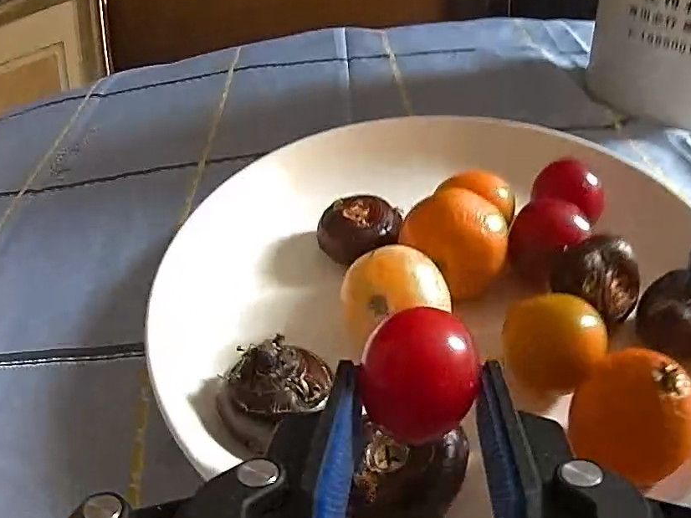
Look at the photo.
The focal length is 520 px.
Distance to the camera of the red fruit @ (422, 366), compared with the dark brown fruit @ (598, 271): closer.
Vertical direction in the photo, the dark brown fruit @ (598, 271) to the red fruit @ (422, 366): down.
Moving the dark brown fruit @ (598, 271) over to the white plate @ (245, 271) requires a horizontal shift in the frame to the left.
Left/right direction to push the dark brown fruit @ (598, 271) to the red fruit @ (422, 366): left.
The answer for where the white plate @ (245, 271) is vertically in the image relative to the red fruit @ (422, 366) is up.
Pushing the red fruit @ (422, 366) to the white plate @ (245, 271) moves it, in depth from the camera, farther
